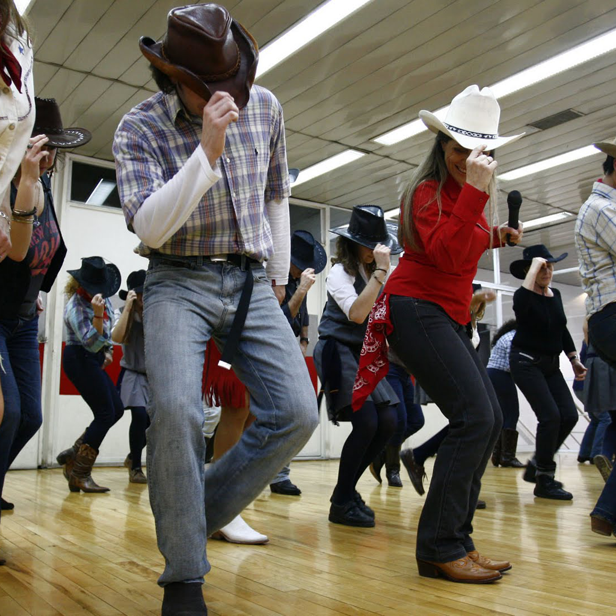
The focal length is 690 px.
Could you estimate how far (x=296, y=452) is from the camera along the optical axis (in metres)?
1.80

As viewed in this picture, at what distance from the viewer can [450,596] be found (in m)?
1.98

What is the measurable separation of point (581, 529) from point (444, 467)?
4.85 ft

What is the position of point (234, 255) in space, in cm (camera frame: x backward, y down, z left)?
(-185, -14, 20)

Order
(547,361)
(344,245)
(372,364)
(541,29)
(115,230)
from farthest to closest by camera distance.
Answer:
(115,230) → (541,29) → (547,361) → (344,245) → (372,364)

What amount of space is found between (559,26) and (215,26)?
4.64 m

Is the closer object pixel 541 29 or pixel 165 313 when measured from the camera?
pixel 165 313

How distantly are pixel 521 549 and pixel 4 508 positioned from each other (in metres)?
2.74

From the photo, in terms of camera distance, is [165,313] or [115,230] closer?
[165,313]

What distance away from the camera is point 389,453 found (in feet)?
18.1

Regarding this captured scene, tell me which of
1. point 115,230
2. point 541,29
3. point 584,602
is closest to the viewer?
point 584,602

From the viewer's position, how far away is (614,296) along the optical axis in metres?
2.77

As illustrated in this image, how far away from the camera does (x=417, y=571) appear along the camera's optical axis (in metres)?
2.32

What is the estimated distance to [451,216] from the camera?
213 centimetres

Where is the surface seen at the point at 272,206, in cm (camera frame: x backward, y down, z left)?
(-214, -31, 11)

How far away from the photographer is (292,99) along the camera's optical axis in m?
6.72

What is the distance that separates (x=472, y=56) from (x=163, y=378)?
520 centimetres

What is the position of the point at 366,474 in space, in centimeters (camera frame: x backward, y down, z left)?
(-669, 161, -56)

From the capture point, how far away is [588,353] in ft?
19.6

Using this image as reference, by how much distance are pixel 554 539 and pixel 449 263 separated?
4.99 feet

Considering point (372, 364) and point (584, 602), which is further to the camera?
point (372, 364)

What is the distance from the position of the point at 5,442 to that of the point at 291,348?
1.09 metres

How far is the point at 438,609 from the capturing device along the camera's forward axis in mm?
1833
